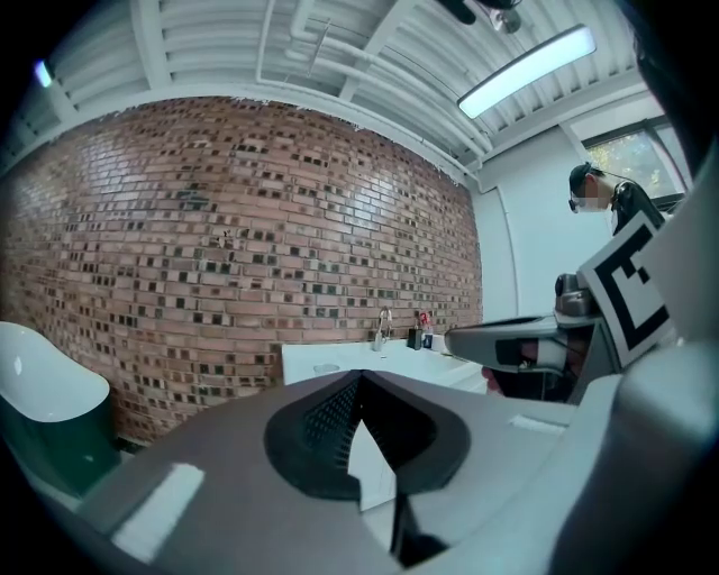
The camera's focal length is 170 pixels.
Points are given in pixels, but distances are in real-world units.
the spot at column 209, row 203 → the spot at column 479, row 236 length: 244.3 cm
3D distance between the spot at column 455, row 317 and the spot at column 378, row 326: 82.2 cm
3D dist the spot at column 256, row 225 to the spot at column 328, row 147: 74.9 cm
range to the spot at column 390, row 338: 103.6 cm
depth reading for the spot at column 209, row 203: 64.2 cm
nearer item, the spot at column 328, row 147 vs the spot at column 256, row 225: the spot at column 256, row 225
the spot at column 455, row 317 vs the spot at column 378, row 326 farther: the spot at column 455, row 317
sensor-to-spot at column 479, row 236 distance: 172.6 cm
